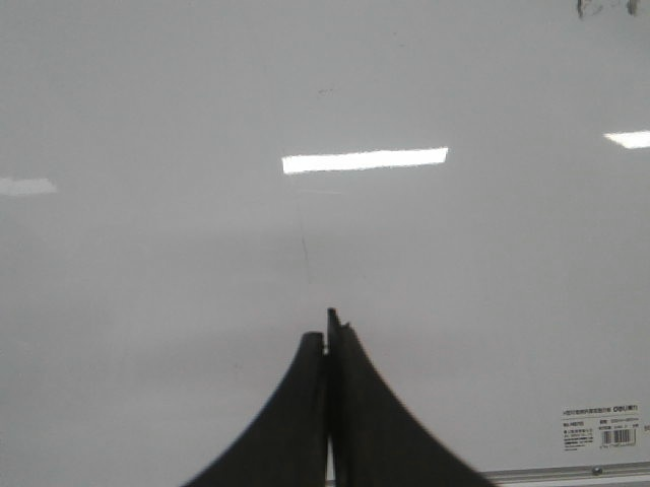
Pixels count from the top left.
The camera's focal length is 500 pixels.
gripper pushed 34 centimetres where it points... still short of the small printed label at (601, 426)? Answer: nope
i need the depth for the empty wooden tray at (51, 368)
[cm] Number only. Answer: can't see any empty wooden tray
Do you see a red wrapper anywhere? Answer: nope
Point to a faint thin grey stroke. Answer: (302, 253)
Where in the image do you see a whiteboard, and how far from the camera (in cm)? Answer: (153, 123), 30.9 centimetres
